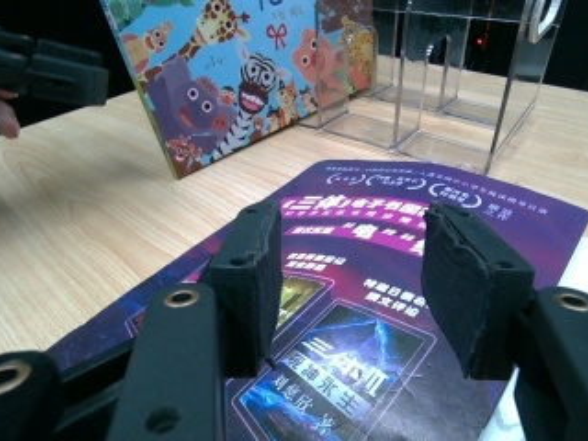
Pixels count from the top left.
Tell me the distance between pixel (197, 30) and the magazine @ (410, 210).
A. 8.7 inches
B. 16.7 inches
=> A
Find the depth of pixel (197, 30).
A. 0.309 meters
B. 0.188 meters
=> A
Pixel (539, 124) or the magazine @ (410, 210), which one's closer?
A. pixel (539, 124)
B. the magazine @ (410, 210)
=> B
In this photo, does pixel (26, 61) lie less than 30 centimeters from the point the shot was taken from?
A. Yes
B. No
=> A
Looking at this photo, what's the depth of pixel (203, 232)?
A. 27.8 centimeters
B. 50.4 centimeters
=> A
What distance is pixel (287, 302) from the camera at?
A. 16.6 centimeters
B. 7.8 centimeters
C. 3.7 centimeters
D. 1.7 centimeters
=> A
